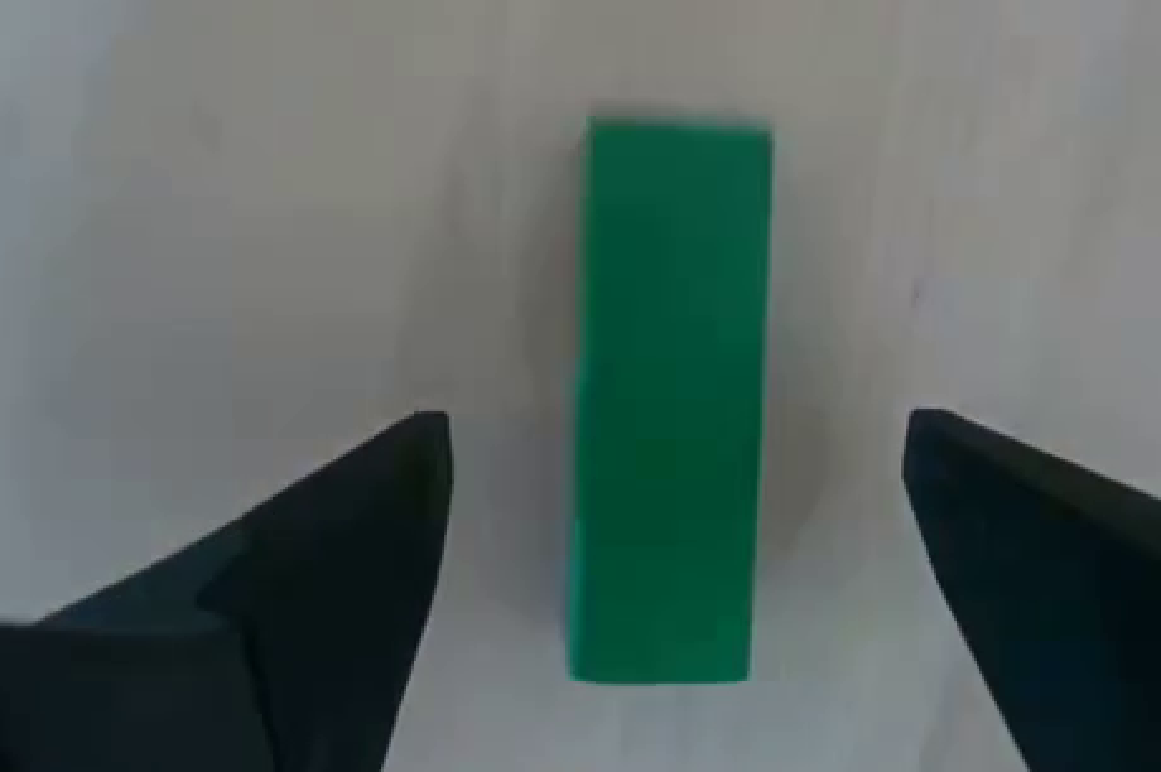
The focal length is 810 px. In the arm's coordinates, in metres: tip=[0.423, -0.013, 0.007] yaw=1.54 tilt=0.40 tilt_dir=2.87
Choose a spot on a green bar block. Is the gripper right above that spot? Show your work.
Green bar block: pixel (670, 402)
Where the gripper would land: (665, 458)
Gap right in the picture ≈ 0.001 m
Gap up in the picture ≈ 0.008 m
Picture right, in the arm's axes = (cos(yaw), sin(yaw)) = (cos(1.54), sin(1.54)) = (0.031, 1.000)
Picture up, in the arm's axes = (-sin(yaw), cos(yaw)) = (-1.000, 0.031)
Move = gap right × picture right + gap up × picture up = 0.001 × (0.031, 1.000) + 0.008 × (-1.000, 0.031) = (-0.008, 0.001) m
Goal = tip + move = (0.423, -0.013) + (-0.008, 0.001) = (0.415, -0.012) m
Length of the move = √((-0.008)² + 0.001²) = 0.008 m
Lined up (within 0.02 m)? 0.008 < 0.02, so yes
